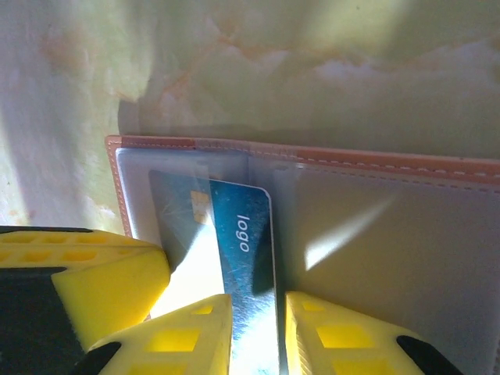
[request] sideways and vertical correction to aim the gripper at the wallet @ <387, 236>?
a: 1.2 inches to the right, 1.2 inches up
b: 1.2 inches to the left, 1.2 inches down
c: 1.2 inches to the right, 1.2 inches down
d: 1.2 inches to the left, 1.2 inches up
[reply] a: 1.2 inches to the right, 1.2 inches up
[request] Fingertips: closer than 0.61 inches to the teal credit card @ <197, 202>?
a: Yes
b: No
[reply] b: No
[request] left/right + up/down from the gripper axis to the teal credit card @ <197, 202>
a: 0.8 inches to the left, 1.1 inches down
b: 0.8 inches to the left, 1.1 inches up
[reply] b: 0.8 inches to the left, 1.1 inches up
